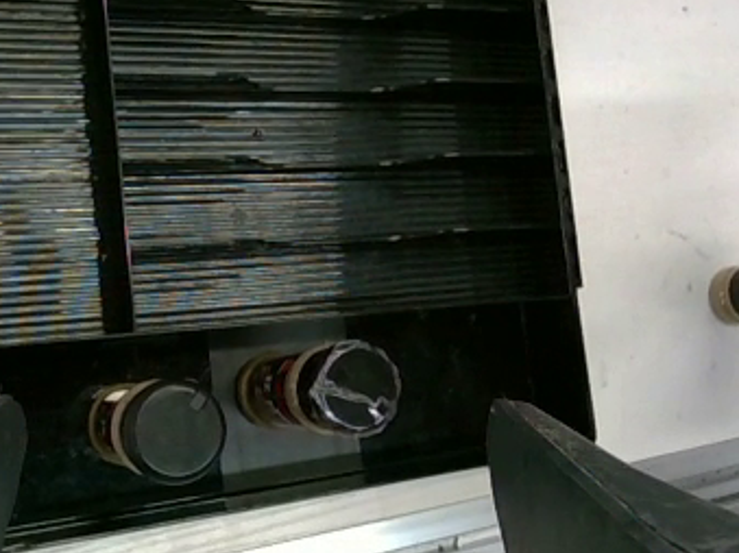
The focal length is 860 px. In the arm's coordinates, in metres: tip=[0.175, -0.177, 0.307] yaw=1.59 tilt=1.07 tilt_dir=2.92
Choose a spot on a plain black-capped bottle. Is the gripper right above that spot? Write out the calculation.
Plain black-capped bottle: at (153, 429)
Going straight down, the gripper lands at: (36, 429)
Error right in the picture ≈ 0.030 m
Error up in the picture ≈ -0.001 m
Picture right, in the arm's axes = (cos(yaw), sin(yaw)) = (cos(1.59), sin(1.59)) = (-0.019, 1.000)
Picture up, in the arm's axes = (-sin(yaw), cos(yaw)) = (-1.000, -0.019)
Move = error right · picture right + error up · picture up = 0.030 · (-0.019, 1.000) + (-0.001) · (-1.000, -0.019) = (0.000, 0.030) m
Goal = tip + move = (0.175, -0.177) + (0.000, 0.030) = (0.175, -0.147) m
Distance to move = √(0.000² + 0.030²) = 0.030 m
Lined up (within 0.02 m)? 0.030 ≥ 0.02, so no
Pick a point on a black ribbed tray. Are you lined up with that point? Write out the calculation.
Black ribbed tray: at (319, 140)
Going straight down, the gripper lands at: (36, 429)
Error right in the picture ≈ 0.144 m
Error up in the picture ≈ 0.158 m
Picture right, in the arm's axes = (cos(yaw), sin(yaw)) = (cos(1.59), sin(1.59)) = (-0.019, 1.000)
Picture up, in the arm's axes = (-sin(yaw), cos(yaw)) = (-1.000, -0.019)
Move = error right · picture right + error up · picture up = 0.144 · (-0.019, 1.000) + 0.158 · (-1.000, -0.019) = (-0.161, 0.141) m
Goal = tip + move = (0.175, -0.177) + (-0.161, 0.141) = (0.014, -0.036) m
Distance to move = √((-0.161)² + 0.141²) = 0.214 m
Lined up (within 0.02 m)? 0.214 ≥ 0.02, so no
